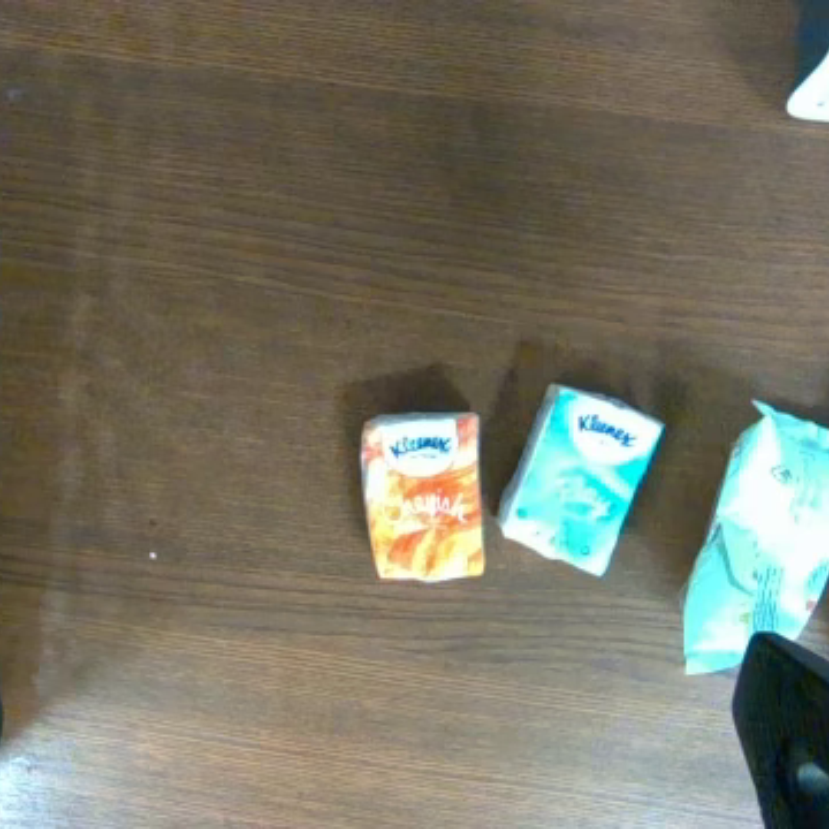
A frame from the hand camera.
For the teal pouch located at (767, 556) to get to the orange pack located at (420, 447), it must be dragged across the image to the left.
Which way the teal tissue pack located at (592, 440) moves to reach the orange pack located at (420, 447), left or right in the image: left.
